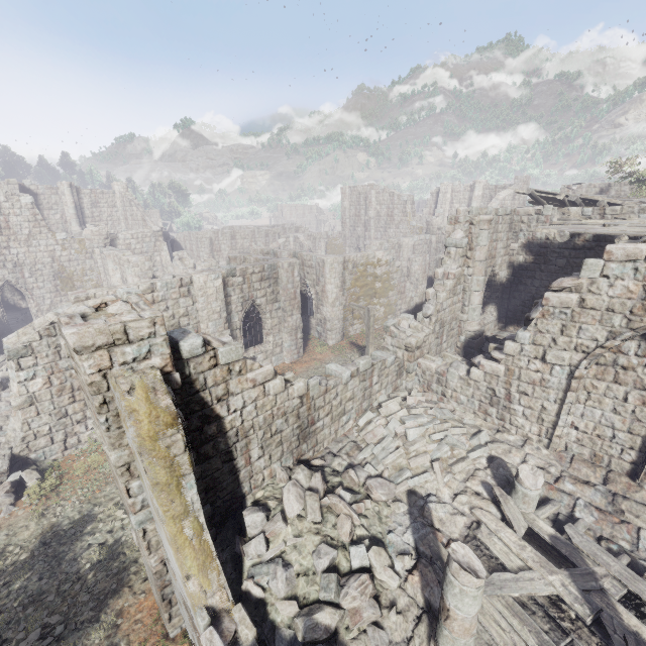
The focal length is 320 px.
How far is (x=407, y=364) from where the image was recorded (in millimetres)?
12570

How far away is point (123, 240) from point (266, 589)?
3225cm

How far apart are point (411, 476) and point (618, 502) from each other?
498cm

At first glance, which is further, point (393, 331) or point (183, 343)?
point (393, 331)

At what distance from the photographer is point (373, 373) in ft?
37.0

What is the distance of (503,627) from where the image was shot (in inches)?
224

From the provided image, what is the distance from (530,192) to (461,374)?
40.9 ft

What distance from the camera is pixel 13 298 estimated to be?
3256 centimetres

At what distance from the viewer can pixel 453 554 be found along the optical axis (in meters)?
4.80

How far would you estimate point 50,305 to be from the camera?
90.0 ft

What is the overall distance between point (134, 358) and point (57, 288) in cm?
2960

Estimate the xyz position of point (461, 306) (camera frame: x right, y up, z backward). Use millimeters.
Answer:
(6452, 774, -15016)

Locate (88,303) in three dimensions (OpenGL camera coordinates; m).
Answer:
(-4.20, 0.35, -5.79)

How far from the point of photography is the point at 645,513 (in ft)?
25.2

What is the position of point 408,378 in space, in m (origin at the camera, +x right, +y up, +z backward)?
(3.37, -2.17, -12.77)

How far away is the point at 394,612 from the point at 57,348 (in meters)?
13.7

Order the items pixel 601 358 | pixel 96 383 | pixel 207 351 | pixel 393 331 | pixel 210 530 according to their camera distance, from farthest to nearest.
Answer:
pixel 393 331, pixel 601 358, pixel 210 530, pixel 207 351, pixel 96 383

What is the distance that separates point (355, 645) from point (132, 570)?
6.49m

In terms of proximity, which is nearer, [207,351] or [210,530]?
[207,351]

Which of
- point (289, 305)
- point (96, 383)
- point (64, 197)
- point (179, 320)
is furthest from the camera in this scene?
point (64, 197)

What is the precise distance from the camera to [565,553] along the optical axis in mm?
6695

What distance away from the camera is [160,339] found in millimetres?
5652

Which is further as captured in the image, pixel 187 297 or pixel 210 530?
pixel 187 297
